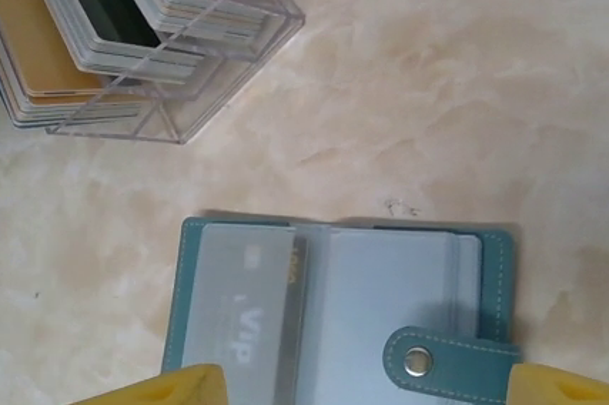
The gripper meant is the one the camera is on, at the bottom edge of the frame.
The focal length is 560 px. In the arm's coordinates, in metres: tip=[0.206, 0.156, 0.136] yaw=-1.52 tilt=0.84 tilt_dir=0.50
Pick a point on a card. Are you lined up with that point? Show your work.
Card: at (250, 337)
Where the gripper would land, going straight down: (520, 364)
Error right in the picture ~ -0.113 m
Error up in the picture ~ 0.011 m
Picture right, in the arm's axes = (cos(yaw), sin(yaw)) = (cos(-1.52), sin(-1.52)) = (0.051, -0.999)
Picture up, in the arm's axes = (-sin(yaw), cos(yaw)) = (0.999, 0.051)
Move = error right * picture right + error up * picture up = -0.113 * (0.051, -0.999) + 0.011 * (0.999, 0.051) = (0.005, 0.113) m
Target = tip + move = (0.206, 0.156) + (0.005, 0.113) = (0.211, 0.269) m
Length of the move = sqrt(0.005**2 + 0.113**2) = 0.113 m
Lined up (within 0.02 m)? 0.113 >= 0.02, so no
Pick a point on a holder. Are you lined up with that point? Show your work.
Holder: at (335, 345)
Where the gripper would land, going straight down: (520, 364)
Error right in the picture ~ -0.071 m
Error up in the picture ~ 0.008 m
Picture right, in the arm's axes = (cos(yaw), sin(yaw)) = (cos(-1.52), sin(-1.52)) = (0.051, -0.999)
Picture up, in the arm's axes = (-sin(yaw), cos(yaw)) = (0.999, 0.051)
Move = error right * picture right + error up * picture up = -0.071 * (0.051, -0.999) + 0.008 * (0.999, 0.051) = (0.004, 0.071) m
Target = tip + move = (0.206, 0.156) + (0.004, 0.071) = (0.210, 0.227) m
Length of the move = sqrt(0.004**2 + 0.071**2) = 0.071 m
Lined up (within 0.02 m)? 0.071 >= 0.02, so no
